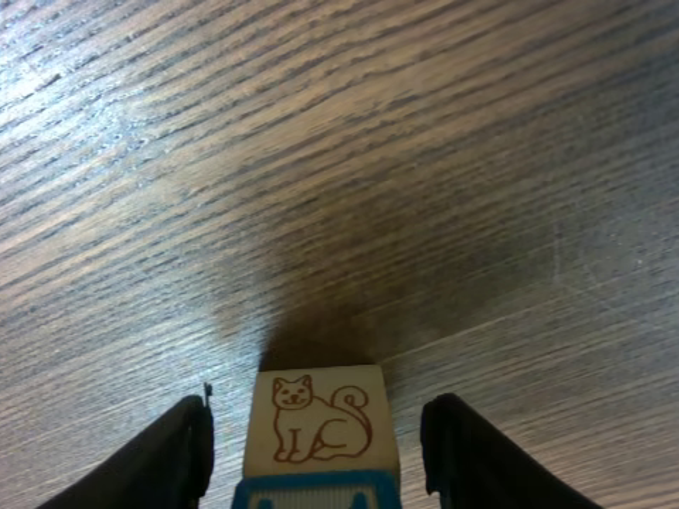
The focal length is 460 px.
What's the range from the camera to the point at (327, 38), in centimetres?
=> 8.2 cm
Depth reading at the point at (463, 416), in centimetres?
=> 8.1 cm
What distance is the point at (642, 161) from the camera at, in centimetres?
=> 9.5 cm
how far away is the point at (221, 378) from the camera in this shot
In centimetres, please.
=> 11.4 cm
Let me know the depth of the point at (21, 478). In centimetres, please.
=> 12.7 cm
Is the point at (491, 412) less than 6 cm out from the lens? (Y/N)
=> N
I want to know how far the point at (245, 361) is from the camera. In centimetres, please.
=> 11.2 cm
How far is the point at (327, 38) located from the point at (642, 161), in centimetres?
=> 6.8 cm
